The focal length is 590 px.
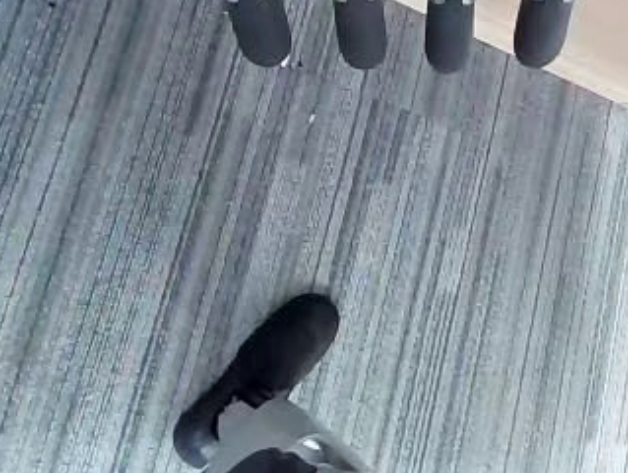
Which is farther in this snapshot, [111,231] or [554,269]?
[554,269]

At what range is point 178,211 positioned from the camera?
60.7 centimetres

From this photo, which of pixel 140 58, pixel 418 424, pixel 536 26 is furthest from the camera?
pixel 418 424

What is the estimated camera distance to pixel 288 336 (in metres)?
0.616

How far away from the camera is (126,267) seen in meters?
0.597

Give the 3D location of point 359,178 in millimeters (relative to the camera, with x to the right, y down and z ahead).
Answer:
(50, -64, 659)

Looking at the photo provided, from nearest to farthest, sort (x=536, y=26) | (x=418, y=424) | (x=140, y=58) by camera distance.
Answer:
(x=536, y=26) → (x=140, y=58) → (x=418, y=424)

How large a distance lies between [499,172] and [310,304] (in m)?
0.284

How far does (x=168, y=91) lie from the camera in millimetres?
597

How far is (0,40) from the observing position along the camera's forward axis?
0.557 m

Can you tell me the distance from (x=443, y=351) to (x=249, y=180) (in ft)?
0.977

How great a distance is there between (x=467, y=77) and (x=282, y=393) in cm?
40.9

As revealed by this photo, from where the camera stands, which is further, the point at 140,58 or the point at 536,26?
the point at 140,58

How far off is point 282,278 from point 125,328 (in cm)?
14.6

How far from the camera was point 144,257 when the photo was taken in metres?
0.600

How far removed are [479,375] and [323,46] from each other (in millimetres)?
424

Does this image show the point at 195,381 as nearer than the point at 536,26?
No

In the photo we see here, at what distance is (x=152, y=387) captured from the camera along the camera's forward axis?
0.610m

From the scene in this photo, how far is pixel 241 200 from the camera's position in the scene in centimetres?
62.2

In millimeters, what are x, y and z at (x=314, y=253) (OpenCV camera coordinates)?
(2, 17, 647)

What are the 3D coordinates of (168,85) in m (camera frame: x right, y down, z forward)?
(-0.136, -0.145, 0.597)

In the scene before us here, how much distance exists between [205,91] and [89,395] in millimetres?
292

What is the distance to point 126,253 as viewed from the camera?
1.957 ft
